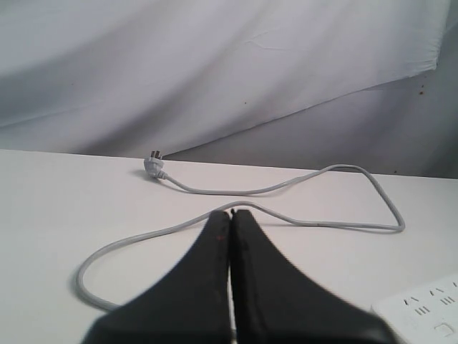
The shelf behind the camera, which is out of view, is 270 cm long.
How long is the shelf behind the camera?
270 cm

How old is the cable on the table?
I can't tell its age from the photo.

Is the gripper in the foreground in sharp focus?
No, it's blurry.

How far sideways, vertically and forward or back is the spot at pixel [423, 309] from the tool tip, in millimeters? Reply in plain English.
204 millimeters right, 210 millimeters down and 193 millimeters forward to get there.

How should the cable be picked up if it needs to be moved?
Grip it gently and lift it without pulling hard or bending it sharply.

